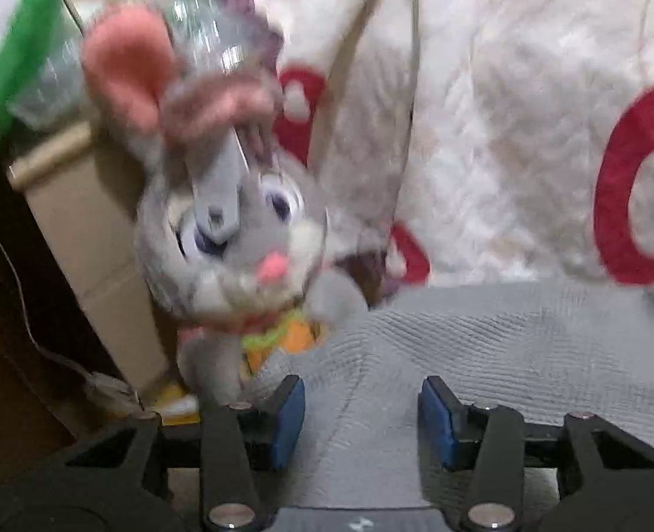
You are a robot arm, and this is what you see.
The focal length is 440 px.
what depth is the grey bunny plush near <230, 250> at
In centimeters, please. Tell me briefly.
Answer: About 36.9 centimeters from the camera.
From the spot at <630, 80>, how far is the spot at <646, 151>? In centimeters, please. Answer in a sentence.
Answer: The distance is about 6.4 centimeters.
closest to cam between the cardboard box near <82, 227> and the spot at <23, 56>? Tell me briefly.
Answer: Should be the spot at <23, 56>.
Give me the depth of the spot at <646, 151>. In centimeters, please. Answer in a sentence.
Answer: It's roughly 30.2 centimeters from the lens.
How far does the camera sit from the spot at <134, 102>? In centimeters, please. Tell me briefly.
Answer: Depth: 33.8 centimeters.
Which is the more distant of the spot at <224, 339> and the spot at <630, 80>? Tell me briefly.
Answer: Looks like the spot at <224, 339>.
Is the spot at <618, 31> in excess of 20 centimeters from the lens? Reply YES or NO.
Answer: YES
